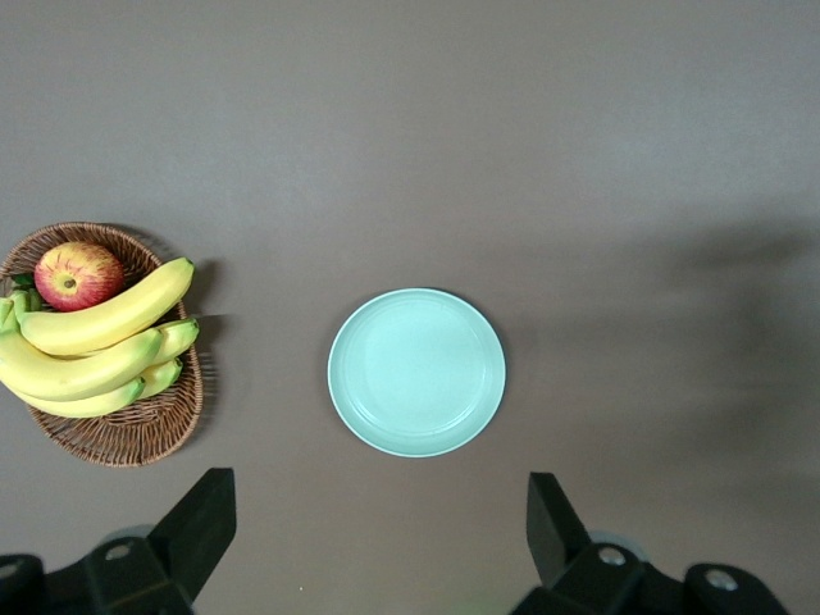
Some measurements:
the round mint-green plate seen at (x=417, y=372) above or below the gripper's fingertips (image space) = above
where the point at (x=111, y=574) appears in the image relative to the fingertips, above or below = below
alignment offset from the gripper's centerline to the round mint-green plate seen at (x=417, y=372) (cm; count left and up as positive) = [-1.3, -4.3]
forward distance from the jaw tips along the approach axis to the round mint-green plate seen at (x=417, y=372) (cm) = 41.1
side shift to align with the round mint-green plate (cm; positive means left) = -1.3
